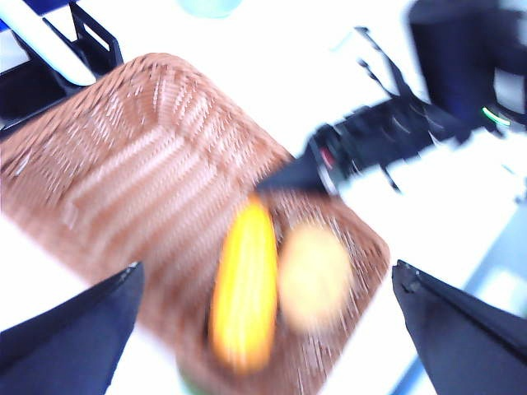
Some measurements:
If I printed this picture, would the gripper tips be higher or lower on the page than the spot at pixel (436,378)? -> In the picture, the gripper tips appear higher than the spot at pixel (436,378).
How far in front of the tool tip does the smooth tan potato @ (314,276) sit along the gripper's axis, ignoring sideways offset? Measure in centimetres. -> The approach depth from the fingertips to the smooth tan potato @ (314,276) is about 15.6 cm.
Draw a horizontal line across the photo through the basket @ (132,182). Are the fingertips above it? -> No.
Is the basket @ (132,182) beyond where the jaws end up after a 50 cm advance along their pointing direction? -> No.
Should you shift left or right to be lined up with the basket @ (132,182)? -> To line up with the basket @ (132,182), the gripper must shift left.
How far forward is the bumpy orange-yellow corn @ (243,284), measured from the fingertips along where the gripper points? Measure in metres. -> Only counting the approach direction, the bumpy orange-yellow corn @ (243,284) is forward of the fingertip plane by 0.134 m.
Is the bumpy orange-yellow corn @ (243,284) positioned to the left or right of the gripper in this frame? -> To grasp the bumpy orange-yellow corn @ (243,284), the jaws have to slide left.
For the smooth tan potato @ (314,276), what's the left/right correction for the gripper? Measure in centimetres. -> The left/right displacement of the smooth tan potato @ (314,276) relative to the tool tip is 3.8 cm right.
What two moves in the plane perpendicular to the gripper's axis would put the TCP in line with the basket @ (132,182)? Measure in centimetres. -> The in-plane displacement from the gripper axis to the basket @ (132,182) amounts to 13.7 cm left and 4.5 cm down.
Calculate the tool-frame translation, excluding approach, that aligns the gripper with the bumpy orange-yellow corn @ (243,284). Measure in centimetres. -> The sideways and vertical offset from the gripper's axis to the bumpy orange-yellow corn @ (243,284) is 2.0 cm left and 9.3 cm down.
